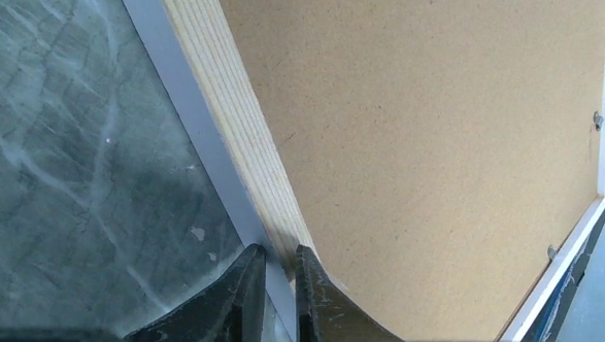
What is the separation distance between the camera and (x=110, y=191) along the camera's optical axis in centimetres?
12.3

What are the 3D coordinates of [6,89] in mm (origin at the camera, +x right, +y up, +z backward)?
(-69, 19, -103)

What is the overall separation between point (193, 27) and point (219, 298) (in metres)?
0.07

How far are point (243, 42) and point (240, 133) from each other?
3.0 cm

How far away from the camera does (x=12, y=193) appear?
0.350 feet

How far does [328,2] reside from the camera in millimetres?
157

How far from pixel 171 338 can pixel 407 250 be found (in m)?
0.16

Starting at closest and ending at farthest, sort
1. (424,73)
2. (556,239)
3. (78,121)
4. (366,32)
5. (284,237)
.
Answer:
(78,121) < (284,237) < (366,32) < (424,73) < (556,239)

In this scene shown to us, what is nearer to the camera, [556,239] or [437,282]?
[437,282]

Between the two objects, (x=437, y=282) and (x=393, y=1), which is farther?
(x=437, y=282)

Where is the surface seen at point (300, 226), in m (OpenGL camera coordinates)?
(-0.001, -0.019, -0.148)

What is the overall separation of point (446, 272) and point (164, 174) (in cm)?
17.7

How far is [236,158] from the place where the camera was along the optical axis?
12.8cm

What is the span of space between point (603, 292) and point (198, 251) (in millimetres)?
623

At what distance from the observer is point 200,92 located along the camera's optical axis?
0.12 m

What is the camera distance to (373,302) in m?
0.20

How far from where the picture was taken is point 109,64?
117 millimetres

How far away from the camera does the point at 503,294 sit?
0.31 m

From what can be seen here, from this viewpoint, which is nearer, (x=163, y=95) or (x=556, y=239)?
(x=163, y=95)

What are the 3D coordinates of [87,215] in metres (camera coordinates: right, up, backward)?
(-0.059, -0.012, -0.119)

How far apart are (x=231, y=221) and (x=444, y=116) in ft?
0.40

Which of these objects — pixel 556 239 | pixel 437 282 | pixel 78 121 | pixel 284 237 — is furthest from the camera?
pixel 556 239

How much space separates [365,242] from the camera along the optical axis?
0.632ft
